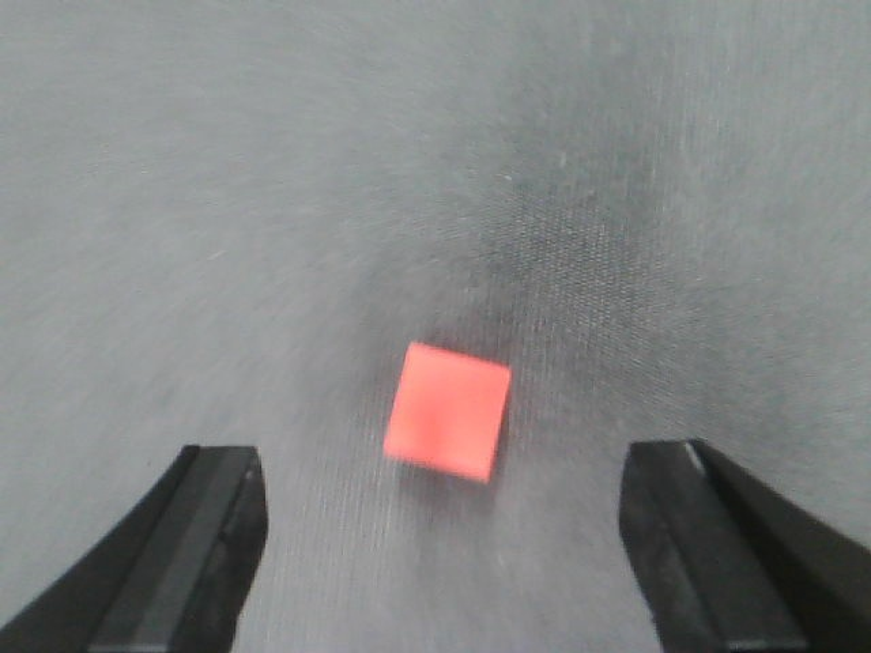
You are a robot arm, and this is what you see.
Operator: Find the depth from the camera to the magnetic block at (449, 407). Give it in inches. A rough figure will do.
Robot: The magnetic block at (449, 407) sits about 9 in away.
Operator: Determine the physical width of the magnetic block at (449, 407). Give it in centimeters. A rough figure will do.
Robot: That'd be about 4 cm.
